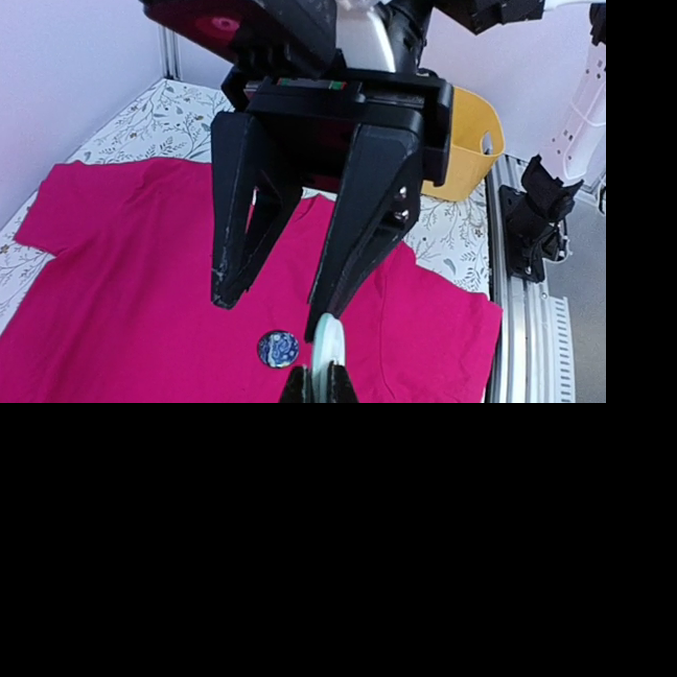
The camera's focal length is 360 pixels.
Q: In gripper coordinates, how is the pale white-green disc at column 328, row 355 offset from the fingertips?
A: Right: 0.003 m, up: 0.009 m, forward: 0.002 m.
